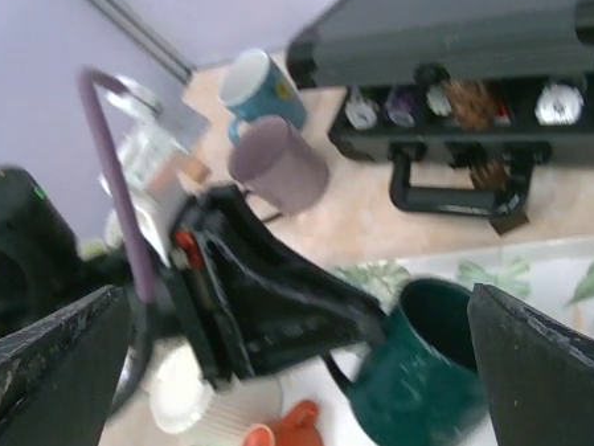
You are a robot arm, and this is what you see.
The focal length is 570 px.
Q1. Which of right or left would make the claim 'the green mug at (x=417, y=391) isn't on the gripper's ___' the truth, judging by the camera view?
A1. left

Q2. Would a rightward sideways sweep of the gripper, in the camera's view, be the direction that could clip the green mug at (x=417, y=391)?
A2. yes

